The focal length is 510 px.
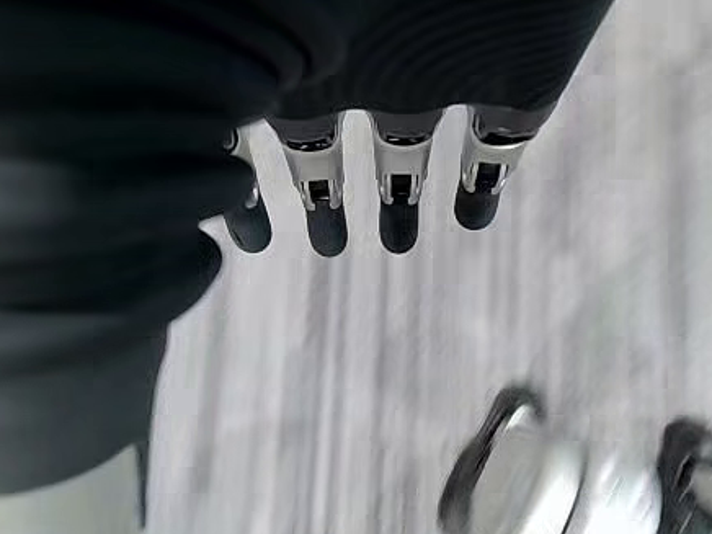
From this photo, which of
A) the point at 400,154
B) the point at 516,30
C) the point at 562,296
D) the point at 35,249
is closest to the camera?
the point at 35,249

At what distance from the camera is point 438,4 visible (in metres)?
0.072

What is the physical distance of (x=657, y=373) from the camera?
573 millimetres

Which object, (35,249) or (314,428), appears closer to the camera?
(35,249)

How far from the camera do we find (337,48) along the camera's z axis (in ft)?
0.239

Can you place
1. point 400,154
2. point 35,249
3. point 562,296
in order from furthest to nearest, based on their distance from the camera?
point 562,296, point 400,154, point 35,249

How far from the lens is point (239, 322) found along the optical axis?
667mm

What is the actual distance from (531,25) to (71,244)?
0.070 meters

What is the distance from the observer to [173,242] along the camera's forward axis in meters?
0.067

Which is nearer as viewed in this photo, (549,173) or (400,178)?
(400,178)

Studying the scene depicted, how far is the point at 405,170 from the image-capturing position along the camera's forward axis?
15.3 cm

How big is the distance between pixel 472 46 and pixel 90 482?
3.23 inches

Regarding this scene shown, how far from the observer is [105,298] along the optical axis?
0.201 ft

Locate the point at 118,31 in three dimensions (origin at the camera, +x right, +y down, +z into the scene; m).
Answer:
(-0.023, -0.023, 0.052)

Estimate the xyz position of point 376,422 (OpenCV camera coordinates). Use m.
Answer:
(0.025, 0.185, 0.607)

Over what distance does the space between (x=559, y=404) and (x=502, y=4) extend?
58.9 centimetres

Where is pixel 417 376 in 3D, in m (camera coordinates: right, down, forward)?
(0.073, 0.131, 0.607)

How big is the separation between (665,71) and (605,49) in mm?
75

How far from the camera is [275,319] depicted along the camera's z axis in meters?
0.656

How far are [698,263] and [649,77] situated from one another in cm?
22.8

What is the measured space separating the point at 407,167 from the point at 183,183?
0.318 ft

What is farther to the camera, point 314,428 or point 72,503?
point 314,428

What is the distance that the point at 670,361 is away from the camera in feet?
1.883
